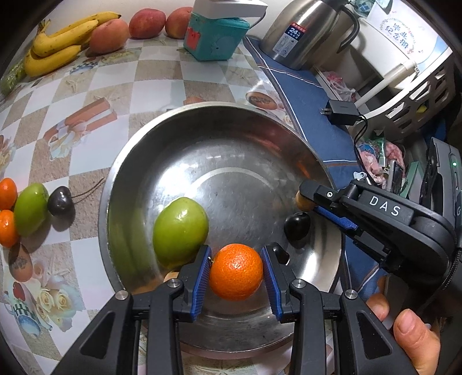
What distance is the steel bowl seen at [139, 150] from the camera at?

Roughly 0.121 meters.

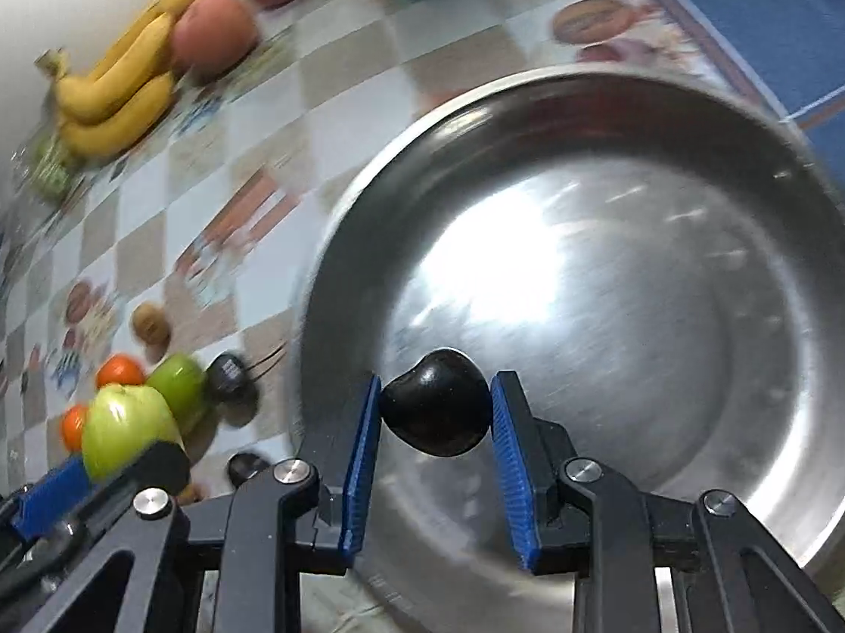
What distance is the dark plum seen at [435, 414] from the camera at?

Roughly 0.111 meters.

